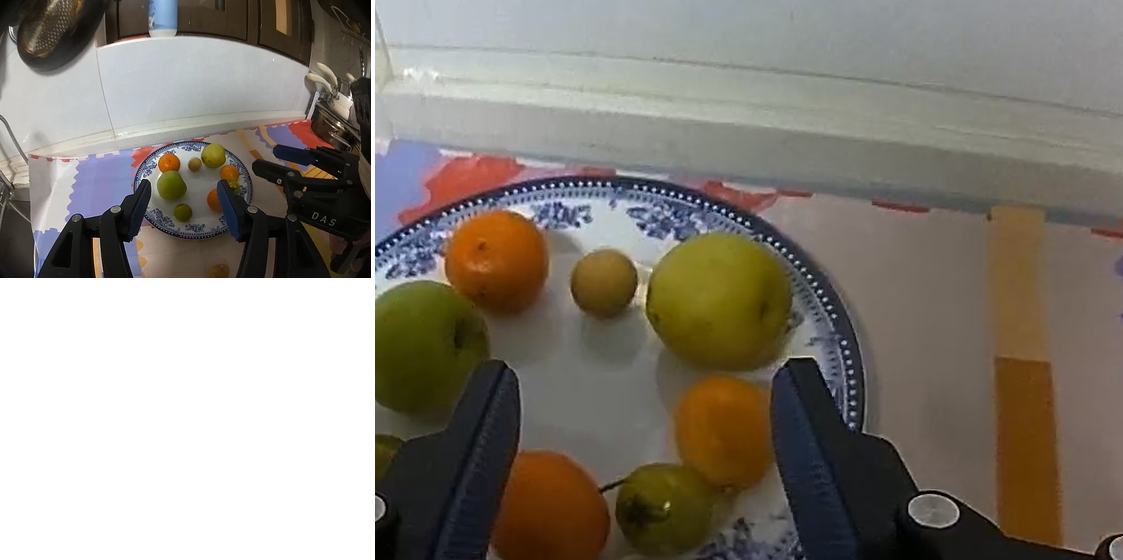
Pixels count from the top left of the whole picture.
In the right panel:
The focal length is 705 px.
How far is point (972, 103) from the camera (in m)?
0.273
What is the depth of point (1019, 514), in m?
0.188
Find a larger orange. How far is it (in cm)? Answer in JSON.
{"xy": [551, 515], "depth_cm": 17.3}
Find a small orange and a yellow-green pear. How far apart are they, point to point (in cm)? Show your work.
Small orange: pixel (497, 259), depth ≈ 25.8 cm
Yellow-green pear: pixel (720, 302), depth ≈ 22.4 cm
Difference across the image ≈ 8.0 cm
Depth difference = 25.8 - 22.4 = 3.4 cm
Straight-line distance = √(difference across the image² + depth difference²) = √(8.0² + 3.4²) = 8.7 cm
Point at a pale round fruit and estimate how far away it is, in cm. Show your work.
Pixel: (606, 283)
Edges: (578, 308), (629, 257)
Size in the image = √((629 - 578)² + (308 - 257)²) = 72 px
Real size ≈ 2.7 cm
Distance = focal length · real size / size in the image = 705 · 2.7 / 72 = 26.4 cm
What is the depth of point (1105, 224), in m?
0.264
